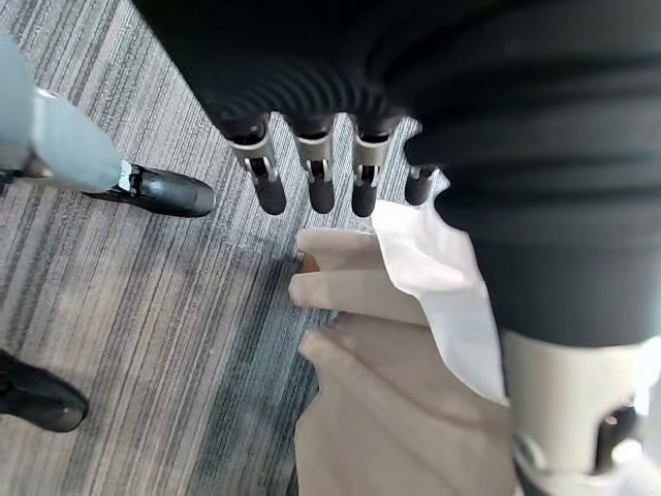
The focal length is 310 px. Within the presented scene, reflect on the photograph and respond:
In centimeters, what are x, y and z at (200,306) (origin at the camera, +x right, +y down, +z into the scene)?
(-22.2, 7.8, 49.7)

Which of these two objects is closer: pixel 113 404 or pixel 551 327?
pixel 551 327

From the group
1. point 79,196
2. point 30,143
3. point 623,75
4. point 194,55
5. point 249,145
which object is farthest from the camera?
point 79,196

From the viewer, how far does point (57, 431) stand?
17.43 inches

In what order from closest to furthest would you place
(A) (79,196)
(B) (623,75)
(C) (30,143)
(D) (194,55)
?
(B) (623,75)
(D) (194,55)
(C) (30,143)
(A) (79,196)

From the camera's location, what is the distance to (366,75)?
6.9cm

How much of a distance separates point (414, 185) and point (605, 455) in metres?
0.123

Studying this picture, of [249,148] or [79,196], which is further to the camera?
[79,196]

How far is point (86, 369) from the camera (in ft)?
1.480

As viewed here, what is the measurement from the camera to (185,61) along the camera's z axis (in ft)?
0.228

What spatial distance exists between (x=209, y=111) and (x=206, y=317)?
0.468 m

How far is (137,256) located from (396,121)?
1.587ft

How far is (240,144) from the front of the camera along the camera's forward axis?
0.392 feet

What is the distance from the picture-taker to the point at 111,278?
456 mm

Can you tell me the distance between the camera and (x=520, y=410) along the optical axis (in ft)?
0.224

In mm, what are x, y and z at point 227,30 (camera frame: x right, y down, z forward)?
(-22, -45, 61)

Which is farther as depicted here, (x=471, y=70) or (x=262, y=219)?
(x=262, y=219)

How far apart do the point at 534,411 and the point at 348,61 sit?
8.4 cm

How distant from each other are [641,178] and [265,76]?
7.4 centimetres

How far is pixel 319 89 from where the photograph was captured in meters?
0.077

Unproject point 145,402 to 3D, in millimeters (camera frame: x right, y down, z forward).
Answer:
(-300, 223, 478)

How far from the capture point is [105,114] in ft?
1.443
